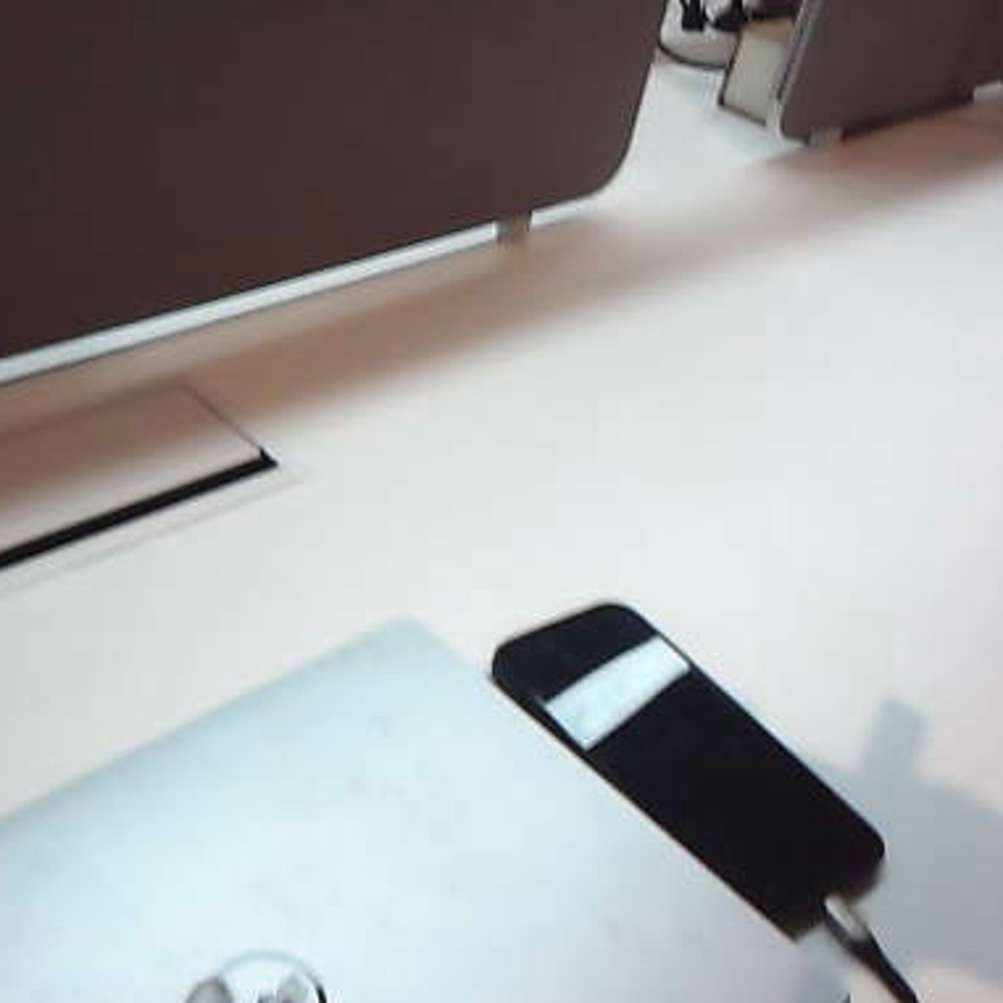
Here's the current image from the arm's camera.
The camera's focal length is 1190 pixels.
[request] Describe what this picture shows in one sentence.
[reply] A black phone with a cable plugged into it lies beside a flat silver object that looks like a closed laptop, on a pale desk with dark divider panels behind.
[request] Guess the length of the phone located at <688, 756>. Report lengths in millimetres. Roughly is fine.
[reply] ~164mm
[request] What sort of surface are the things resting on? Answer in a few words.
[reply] A flat white desk
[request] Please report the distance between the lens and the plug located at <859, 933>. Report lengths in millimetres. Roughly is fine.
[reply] ~439mm
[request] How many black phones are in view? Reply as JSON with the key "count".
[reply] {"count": 1}
